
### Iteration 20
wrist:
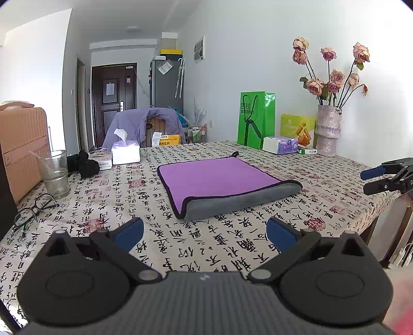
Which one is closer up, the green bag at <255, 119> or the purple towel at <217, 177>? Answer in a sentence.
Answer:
Comparing the green bag at <255, 119> with the purple towel at <217, 177>, the nearer to the camera is the purple towel.

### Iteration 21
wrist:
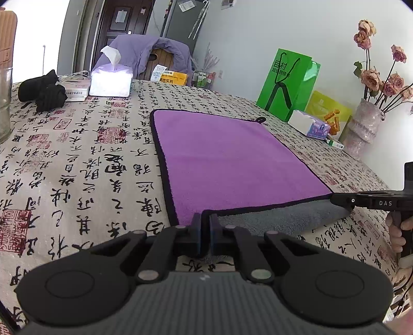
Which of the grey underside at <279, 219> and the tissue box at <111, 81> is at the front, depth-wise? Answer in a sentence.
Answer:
Comparing how far the grey underside at <279, 219> and the tissue box at <111, 81> are from the camera, the nearer is the grey underside.
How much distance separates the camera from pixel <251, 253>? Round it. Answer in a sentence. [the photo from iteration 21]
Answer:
Pixel <251, 253> sits 7 cm from the camera.
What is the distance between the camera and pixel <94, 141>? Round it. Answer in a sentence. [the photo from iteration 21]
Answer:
Looking through the camera, pixel <94, 141> is about 23 cm away.
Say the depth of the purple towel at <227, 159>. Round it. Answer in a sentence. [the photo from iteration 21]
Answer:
Measured from the camera, the purple towel at <227, 159> is 28 cm away.
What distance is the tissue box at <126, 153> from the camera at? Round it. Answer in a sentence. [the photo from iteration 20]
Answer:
The picture puts the tissue box at <126, 153> at a depth of 61 cm.
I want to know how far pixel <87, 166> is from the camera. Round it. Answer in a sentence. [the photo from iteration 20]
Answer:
In camera coordinates, pixel <87, 166> has a depth of 49 cm.
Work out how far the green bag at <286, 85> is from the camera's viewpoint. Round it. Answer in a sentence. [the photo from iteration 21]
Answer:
In camera coordinates, the green bag at <286, 85> has a depth of 61 cm.
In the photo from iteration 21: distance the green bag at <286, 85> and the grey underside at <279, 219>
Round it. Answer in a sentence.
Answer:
A straight line from the green bag at <286, 85> to the grey underside at <279, 219> would be 60 cm long.
